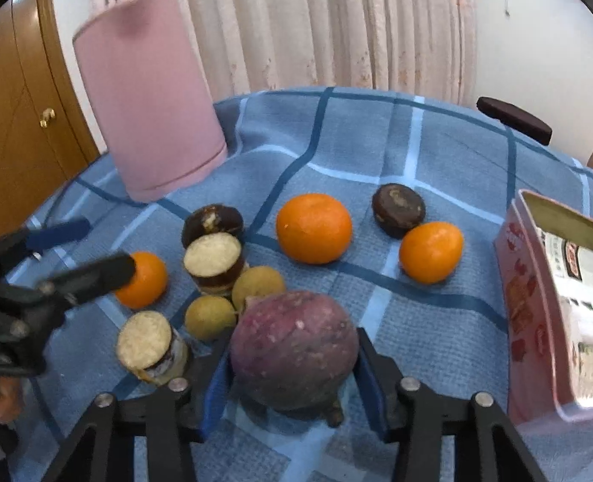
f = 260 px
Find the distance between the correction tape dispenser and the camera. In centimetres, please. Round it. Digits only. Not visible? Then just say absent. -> absent
Tell me the distance from the camera to the surface at column 268, row 450. In centimetres, please. Round it. Digits only. -> 9
Can the camera see the round purple fruit right now? -> Yes
What depth would a depth sensor at the camera report for the surface at column 345, row 468? In centimetres, please. Round it. Digits only. -> 8
